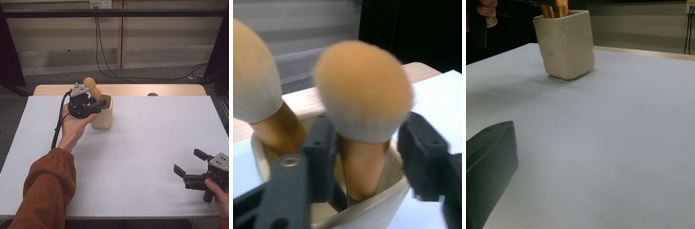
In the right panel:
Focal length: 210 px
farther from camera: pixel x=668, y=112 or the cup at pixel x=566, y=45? cup at pixel x=566, y=45
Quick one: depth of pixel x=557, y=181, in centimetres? 19.4
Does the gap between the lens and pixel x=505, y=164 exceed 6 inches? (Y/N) N
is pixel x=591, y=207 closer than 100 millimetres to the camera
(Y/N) N
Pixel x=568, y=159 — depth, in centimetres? 21.6
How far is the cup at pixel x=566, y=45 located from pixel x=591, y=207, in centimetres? 26.6
